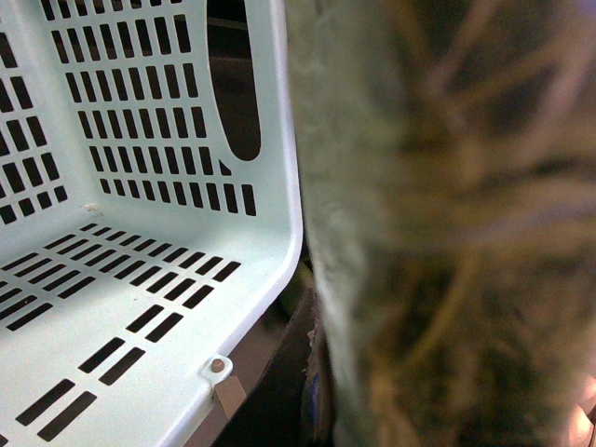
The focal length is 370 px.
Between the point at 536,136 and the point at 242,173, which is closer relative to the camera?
the point at 536,136

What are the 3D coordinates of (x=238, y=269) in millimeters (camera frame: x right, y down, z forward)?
(-46, 35, 257)

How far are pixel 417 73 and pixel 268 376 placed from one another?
64 mm

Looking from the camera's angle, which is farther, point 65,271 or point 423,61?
point 65,271

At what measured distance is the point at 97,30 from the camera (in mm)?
265

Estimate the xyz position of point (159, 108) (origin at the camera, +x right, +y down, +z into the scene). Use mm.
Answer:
(-110, -84, 275)

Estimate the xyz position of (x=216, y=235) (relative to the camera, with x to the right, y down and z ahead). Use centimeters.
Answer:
(-7.0, 1.2, 29.1)

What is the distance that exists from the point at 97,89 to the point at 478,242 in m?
0.314

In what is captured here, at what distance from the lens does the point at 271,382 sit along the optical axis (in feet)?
0.223

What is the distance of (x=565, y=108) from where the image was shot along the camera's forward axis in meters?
0.069

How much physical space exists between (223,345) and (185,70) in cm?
18.5

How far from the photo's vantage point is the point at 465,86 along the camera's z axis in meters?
0.069

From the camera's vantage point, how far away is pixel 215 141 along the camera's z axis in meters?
0.266

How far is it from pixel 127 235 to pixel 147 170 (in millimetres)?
58

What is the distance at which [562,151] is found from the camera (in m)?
0.071

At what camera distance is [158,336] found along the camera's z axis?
209mm

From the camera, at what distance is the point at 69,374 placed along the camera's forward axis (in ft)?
0.627

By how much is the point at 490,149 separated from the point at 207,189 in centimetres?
24.4

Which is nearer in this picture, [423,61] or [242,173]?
[423,61]

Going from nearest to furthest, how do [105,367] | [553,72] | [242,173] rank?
[553,72]
[105,367]
[242,173]

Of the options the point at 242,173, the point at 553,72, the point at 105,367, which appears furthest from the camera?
the point at 242,173

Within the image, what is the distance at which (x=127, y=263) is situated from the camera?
0.903ft

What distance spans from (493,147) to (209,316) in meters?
0.191
